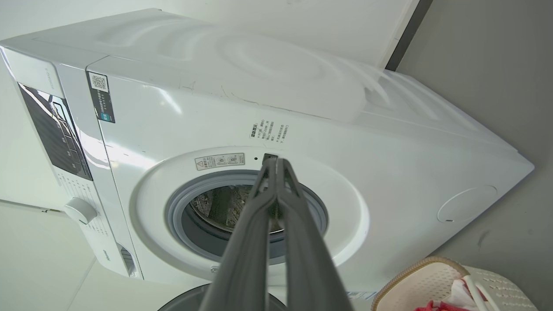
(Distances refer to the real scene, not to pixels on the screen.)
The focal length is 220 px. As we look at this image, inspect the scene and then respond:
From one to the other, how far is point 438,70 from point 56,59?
2.880ft

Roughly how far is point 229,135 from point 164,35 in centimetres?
28.0

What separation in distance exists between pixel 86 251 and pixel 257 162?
115.9 cm

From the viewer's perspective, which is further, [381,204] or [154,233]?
[154,233]

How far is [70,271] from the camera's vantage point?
0.92 metres

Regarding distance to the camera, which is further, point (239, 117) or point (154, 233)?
point (154, 233)

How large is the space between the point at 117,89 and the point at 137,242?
37.9cm

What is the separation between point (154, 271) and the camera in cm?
57.1

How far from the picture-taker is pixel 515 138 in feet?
1.40

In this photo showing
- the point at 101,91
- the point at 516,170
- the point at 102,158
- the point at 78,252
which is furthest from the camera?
the point at 78,252

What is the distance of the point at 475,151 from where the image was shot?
1.122 feet

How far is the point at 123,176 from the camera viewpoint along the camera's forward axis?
351 millimetres

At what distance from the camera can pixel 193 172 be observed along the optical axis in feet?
1.22

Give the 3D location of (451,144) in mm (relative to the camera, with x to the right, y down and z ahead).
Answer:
(276, -17, 335)

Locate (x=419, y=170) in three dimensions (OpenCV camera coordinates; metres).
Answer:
(0.236, 0.025, 0.354)

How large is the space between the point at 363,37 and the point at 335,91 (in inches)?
21.13

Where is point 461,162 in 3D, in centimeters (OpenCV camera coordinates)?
(30.6, 1.2, 34.9)

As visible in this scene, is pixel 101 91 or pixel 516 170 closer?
pixel 101 91

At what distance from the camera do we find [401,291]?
0.49m

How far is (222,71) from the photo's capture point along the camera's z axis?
33.7cm

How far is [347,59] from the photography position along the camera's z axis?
777mm

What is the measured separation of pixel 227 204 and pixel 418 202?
607 millimetres

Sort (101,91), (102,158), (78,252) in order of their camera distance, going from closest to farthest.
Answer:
(101,91) < (102,158) < (78,252)
